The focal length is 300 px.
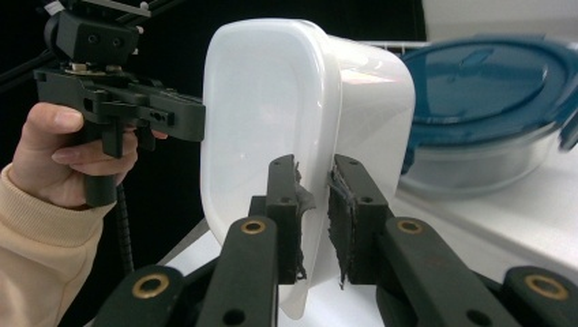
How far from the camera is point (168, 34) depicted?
1.06m

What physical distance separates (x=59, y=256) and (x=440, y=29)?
1684 mm

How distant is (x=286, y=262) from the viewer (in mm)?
72

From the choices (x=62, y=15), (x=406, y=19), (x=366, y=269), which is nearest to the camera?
(x=366, y=269)

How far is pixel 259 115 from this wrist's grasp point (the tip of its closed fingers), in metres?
0.05

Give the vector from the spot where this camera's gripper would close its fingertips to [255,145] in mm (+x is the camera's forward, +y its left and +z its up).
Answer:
(39, 26, 16)

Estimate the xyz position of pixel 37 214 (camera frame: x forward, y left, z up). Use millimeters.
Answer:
(243, 208, -43)

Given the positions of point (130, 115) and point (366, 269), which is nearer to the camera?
point (366, 269)

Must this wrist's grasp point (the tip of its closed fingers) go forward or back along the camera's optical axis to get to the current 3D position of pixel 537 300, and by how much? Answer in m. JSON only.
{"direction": "back", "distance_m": 0.063}

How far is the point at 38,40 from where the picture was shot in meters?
0.84

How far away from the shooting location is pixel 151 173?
3.924 feet

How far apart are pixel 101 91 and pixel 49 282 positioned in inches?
7.92

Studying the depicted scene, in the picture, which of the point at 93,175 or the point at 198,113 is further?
the point at 93,175

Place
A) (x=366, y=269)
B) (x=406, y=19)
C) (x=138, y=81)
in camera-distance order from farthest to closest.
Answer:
(x=406, y=19) > (x=138, y=81) > (x=366, y=269)

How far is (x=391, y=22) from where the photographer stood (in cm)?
130.9

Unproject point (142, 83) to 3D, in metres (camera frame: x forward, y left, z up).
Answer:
(0.240, 0.119, 0.065)

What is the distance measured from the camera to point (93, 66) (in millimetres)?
221

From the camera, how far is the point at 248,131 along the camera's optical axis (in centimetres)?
15.7

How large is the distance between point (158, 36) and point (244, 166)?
1085 mm

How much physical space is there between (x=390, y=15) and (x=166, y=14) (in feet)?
3.03

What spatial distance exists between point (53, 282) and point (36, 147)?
0.465 ft

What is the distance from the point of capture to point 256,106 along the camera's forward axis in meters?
0.15

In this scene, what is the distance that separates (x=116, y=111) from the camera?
0.18 m

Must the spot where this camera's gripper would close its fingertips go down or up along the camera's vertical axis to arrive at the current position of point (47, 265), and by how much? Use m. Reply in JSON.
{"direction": "down", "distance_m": 0.083}

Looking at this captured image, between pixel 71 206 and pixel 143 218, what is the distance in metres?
1.09

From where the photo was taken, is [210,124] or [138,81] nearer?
[210,124]

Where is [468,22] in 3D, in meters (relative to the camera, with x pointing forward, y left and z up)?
(1.324, -0.810, 0.634)
